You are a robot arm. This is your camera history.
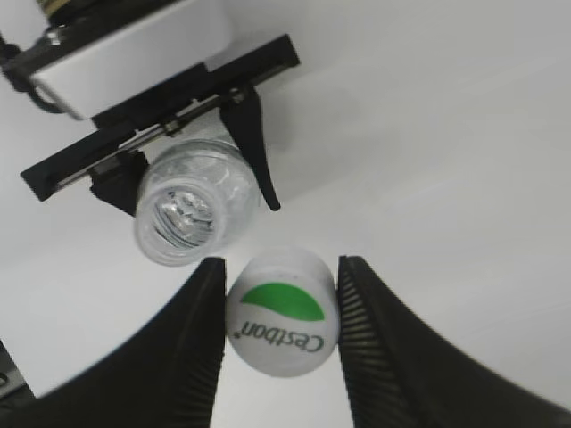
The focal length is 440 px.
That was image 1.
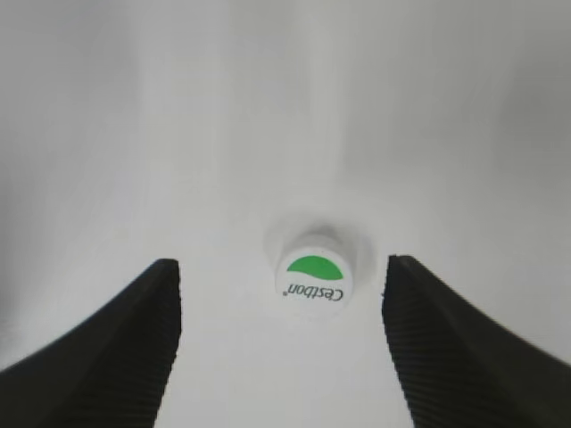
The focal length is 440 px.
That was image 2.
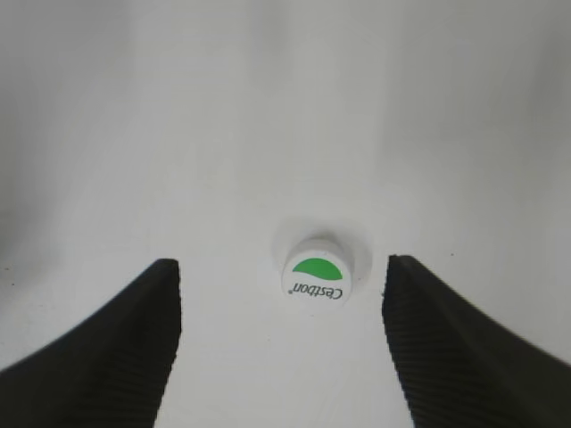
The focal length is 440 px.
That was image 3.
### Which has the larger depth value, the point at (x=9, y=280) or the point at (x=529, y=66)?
the point at (x=9, y=280)

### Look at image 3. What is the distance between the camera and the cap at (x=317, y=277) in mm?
around 184mm

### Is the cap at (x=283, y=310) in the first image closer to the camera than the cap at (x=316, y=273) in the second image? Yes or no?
yes

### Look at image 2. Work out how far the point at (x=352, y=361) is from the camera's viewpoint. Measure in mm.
around 178mm

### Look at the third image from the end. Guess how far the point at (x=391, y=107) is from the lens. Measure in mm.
around 316mm

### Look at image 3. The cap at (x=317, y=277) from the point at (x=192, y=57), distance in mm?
around 104mm

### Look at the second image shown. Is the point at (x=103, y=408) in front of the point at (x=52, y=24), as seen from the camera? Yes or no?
yes

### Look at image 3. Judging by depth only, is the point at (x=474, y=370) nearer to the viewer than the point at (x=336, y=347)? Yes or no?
yes

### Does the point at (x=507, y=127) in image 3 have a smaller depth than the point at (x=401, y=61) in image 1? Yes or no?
yes

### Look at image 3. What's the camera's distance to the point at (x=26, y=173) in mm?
around 199mm

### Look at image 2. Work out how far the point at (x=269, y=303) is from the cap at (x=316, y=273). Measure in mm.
around 27mm

